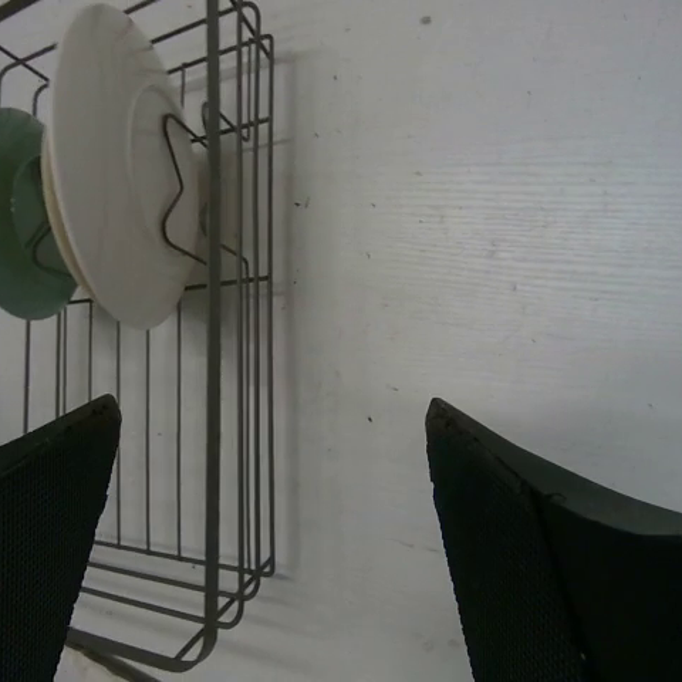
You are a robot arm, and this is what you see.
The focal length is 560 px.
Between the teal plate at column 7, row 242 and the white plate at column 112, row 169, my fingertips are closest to the white plate.
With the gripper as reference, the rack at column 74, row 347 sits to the left.
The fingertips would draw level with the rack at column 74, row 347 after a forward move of 23 centimeters.
